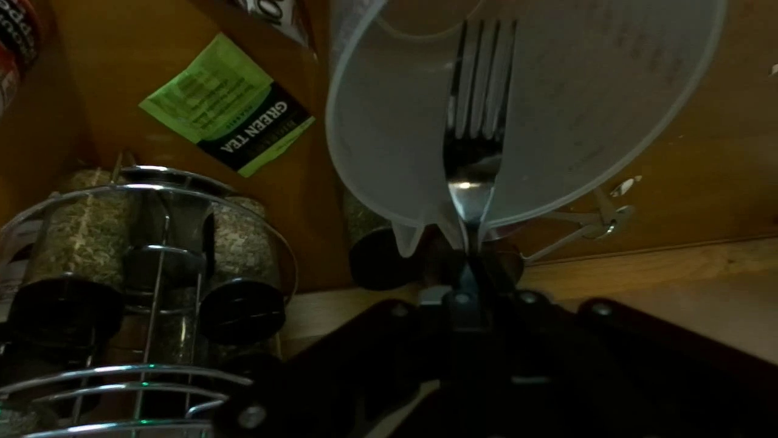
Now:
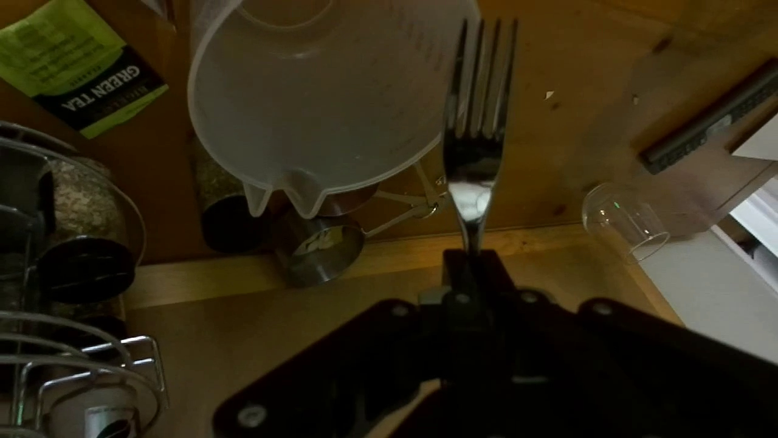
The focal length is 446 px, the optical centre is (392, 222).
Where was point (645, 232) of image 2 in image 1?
out of view
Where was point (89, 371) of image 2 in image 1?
hidden
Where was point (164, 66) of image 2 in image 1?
[309, 97]
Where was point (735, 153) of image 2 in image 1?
out of view
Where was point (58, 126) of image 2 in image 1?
[219, 168]
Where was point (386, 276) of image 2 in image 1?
hidden
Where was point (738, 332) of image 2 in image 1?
out of view
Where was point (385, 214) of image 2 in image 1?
[546, 235]
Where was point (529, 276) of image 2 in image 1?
[742, 305]
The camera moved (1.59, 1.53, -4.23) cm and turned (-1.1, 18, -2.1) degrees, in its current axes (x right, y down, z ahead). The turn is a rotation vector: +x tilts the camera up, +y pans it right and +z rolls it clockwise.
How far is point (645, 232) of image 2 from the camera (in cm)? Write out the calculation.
Same point in image 1: out of view, so can't triangulate
Estimated depth ≈ 61.3 cm
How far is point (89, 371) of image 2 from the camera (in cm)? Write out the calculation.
Same point in image 1: hidden, so can't triangulate
Estimated depth ≈ 26.3 cm
